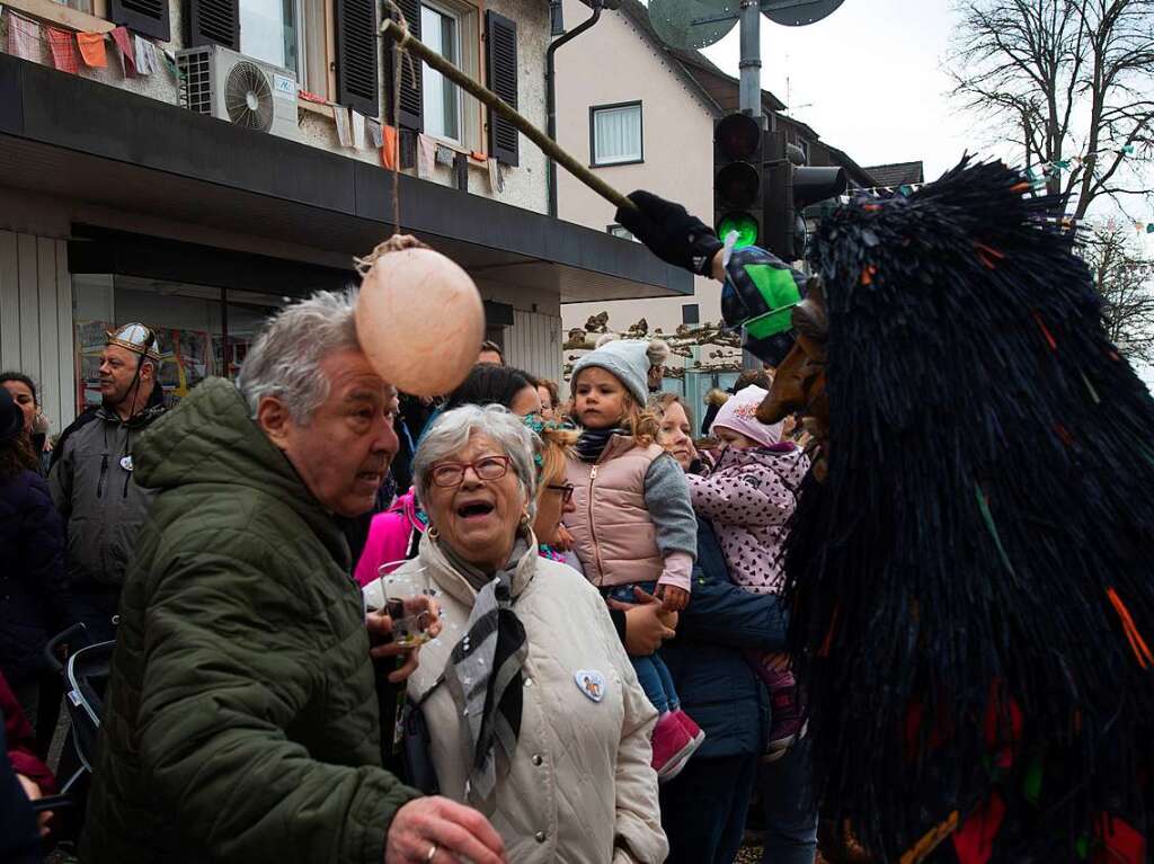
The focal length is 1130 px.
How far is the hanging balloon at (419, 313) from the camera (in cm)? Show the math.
Opposite edges: (419, 247), (419, 397)
Actual size ≈ 23.0 cm
Apparent size = 397 - 247 = 150 px
Distance = focal length * actual size / apparent size = 1130 * 23.0 / 150 = 173.3 cm
